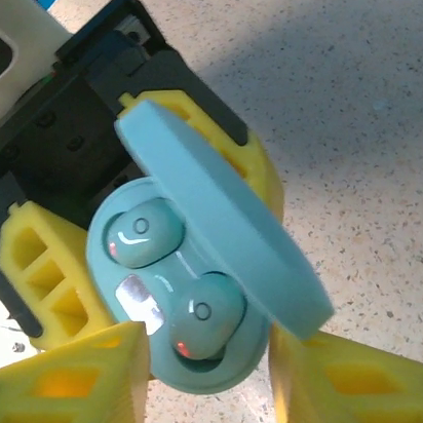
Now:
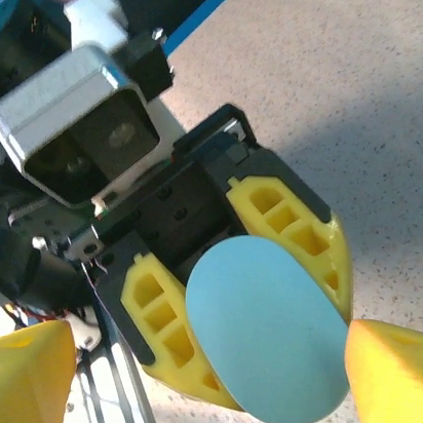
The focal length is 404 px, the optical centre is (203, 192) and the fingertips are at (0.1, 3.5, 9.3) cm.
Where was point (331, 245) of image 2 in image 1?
[251, 171]
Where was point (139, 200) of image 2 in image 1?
[13, 132]
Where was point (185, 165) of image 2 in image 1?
[67, 81]
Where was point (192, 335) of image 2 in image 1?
[90, 295]
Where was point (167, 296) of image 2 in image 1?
[52, 253]
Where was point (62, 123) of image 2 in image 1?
out of view
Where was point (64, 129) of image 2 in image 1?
out of view
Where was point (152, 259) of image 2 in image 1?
[31, 209]
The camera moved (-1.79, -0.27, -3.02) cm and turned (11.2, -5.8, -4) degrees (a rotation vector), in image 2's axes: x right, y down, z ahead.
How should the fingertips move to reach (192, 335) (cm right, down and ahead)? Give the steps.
Same point in image 1: (90, 295)
Lens distortion: small
Corrected for the turn = (90, 295) rotated by (-11.2, 5.8, 4) degrees = (117, 374)
Shift in x = 117 - 192 = -75 px
Pixels from centre = 117 - 203 = -86 px
Depth = (focal length × move right - pixels from centre × move ahead) / shift = (404 × (-1.79) - (-86) × (-3.02)) / (-75) = (-723.16 - 259.72) / (-75) = -982.88 / (-75) = 13.1 cm
Right of the camera = (x - centre x) × depth / focal length = (192 - 203) × 13.1 / 404 = -0.4 cm
Down from the camera = (y - centre y) × depth / focal length = (335 - 192) × 13.1 / 404 = 4.6 cm
Offset = (right, down, depth) - fingertips = (-0.4, 4.6, 13.1) - (0.1, 3.5, 9.3) = (-0.5, 1.1, 3.8) cm
Would closing now pinch that exact spot? no
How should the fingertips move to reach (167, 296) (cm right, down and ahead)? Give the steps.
Same point in image 1: (52, 253)
Lens distortion: small
Corrected for the turn = (52, 253) rotated by (-11.2, 5.8, 4) degrees = (85, 324)
Shift in x = 85 - 167 = -82 px
Pixels from centre = 85 - 203 = -118 px
Depth = (focal length × move right - pixels from centre × move ahead) / shift = (404 × (-1.79) - (-118) × (-3.02)) / (-82) = (-723.16 - 356.36) / (-82) = -1079.52 / (-82) = 13.2 cm
Right of the camera = (x - centre x) × depth / focal length = (167 - 203) × 13.2 / 404 = -1.2 cm
Down from the camera = (y - centre y) × depth / focal length = (296 - 192) × 13.2 / 404 = 3.4 cm
Offset = (right, down, depth) - fingertips = (-1.2, 3.4, 13.2) - (0.1, 3.5, 9.3) = (-1.3, -0.1, 3.9) cm
Would closing now pinch that exact spot? no
